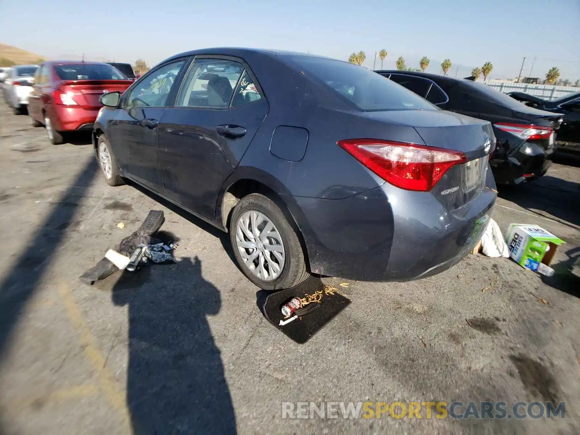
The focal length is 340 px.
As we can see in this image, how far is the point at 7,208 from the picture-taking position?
3936mm

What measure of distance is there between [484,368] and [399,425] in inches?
28.8

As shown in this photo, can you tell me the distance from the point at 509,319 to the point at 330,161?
1.84 meters

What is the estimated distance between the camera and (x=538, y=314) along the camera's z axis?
8.40 ft

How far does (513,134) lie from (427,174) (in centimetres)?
355

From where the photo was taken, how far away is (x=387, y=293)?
8.91ft

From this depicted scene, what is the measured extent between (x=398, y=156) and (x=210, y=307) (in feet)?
5.38

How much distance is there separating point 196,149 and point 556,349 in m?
2.95

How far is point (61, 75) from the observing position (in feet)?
21.5

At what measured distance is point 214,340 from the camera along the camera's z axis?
6.99ft

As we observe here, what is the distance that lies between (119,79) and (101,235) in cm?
531

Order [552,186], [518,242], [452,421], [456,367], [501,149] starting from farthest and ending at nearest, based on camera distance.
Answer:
[552,186] → [501,149] → [518,242] → [456,367] → [452,421]

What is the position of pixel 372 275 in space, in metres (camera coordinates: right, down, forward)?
(0.51, 0.35, 2.06)

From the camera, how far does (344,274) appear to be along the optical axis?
7.11 ft

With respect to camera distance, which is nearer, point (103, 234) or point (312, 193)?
point (312, 193)

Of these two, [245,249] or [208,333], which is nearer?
[208,333]

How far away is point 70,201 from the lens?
419cm

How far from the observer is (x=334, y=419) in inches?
67.3

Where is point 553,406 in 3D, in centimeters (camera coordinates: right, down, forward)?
(144, 103, 183)

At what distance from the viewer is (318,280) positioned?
277 centimetres

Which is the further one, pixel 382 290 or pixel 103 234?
pixel 103 234

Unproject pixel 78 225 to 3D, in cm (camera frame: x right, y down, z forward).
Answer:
(-226, 9, 360)

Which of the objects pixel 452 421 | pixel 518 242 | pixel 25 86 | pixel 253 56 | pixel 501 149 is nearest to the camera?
pixel 452 421
